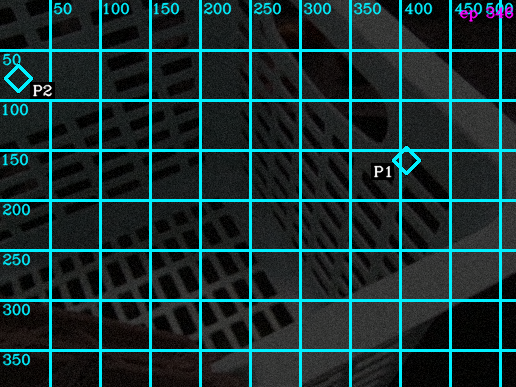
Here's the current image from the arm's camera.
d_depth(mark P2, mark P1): 4.6 inches
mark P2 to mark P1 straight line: 9.1 inches
